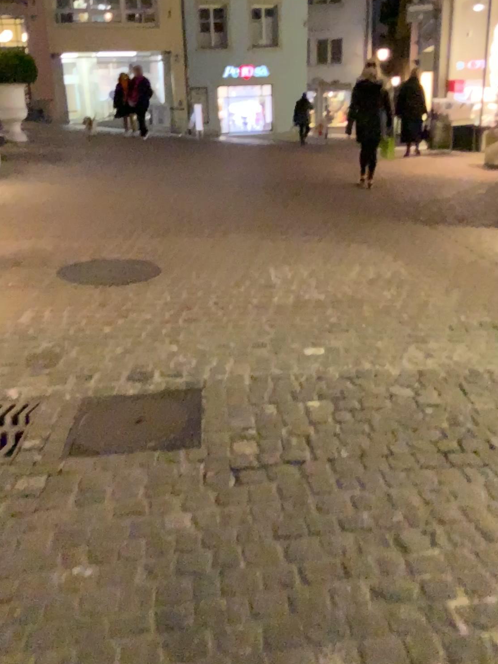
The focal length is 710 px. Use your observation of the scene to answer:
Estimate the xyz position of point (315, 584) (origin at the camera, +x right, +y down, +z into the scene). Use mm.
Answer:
(173, 659, 1850)

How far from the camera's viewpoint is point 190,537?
207 centimetres

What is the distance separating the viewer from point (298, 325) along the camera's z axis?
3936 mm

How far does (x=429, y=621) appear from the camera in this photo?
171 cm

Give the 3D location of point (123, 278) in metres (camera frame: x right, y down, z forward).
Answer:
(-0.86, -0.37, 4.88)

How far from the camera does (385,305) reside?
428cm

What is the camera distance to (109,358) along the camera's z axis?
11.5 ft

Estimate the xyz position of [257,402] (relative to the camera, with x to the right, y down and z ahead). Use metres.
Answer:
(0.04, 0.29, 2.95)

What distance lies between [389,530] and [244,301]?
2.51m

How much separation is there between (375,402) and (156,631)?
4.84 ft

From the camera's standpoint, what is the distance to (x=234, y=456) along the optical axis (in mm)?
2533

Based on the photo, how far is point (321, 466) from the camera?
244 centimetres

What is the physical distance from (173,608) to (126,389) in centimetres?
146

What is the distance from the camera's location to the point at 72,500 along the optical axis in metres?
2.32

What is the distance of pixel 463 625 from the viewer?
169 cm
